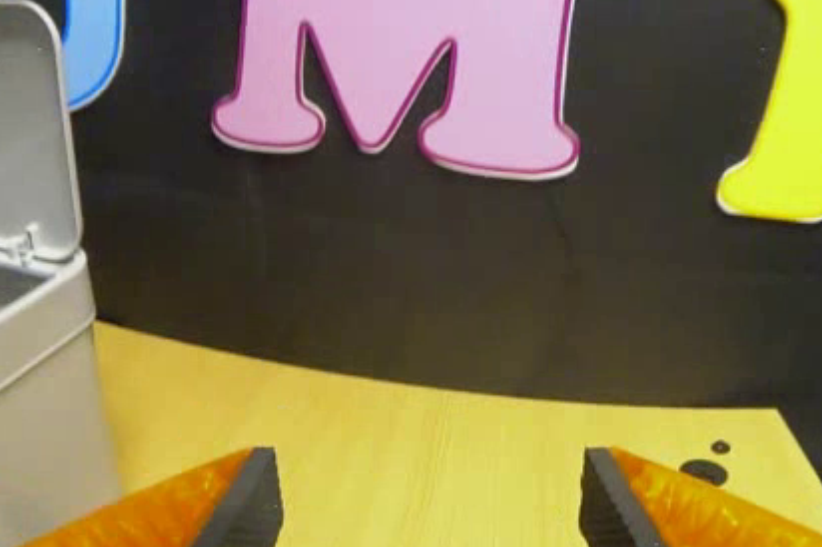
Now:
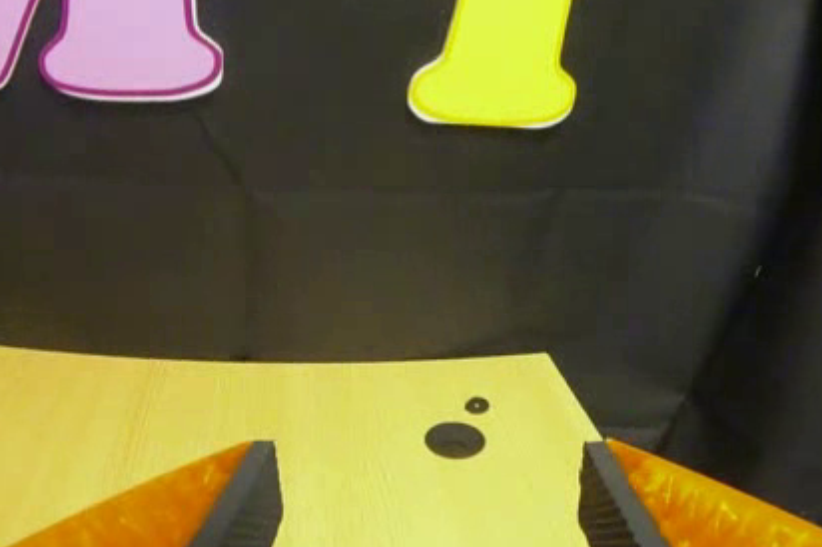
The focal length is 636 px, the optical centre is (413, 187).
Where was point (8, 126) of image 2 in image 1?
[368, 181]
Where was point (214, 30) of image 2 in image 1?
[574, 124]
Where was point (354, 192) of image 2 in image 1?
[663, 264]
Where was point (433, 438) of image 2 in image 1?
[689, 476]
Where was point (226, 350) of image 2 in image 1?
[517, 389]
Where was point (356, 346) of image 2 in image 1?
[628, 394]
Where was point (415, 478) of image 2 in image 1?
hidden
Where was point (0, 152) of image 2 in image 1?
[356, 202]
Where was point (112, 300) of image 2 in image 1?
[429, 339]
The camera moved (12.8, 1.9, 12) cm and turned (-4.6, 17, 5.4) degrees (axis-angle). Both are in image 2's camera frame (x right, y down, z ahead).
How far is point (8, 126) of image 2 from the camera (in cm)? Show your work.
In image 1: (368, 181)
Lens distortion: too large to triangulate
Depth ≈ 47.0 cm
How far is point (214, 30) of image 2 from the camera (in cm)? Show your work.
In image 1: (574, 124)
Lens distortion: too large to triangulate
Depth ≈ 48.1 cm
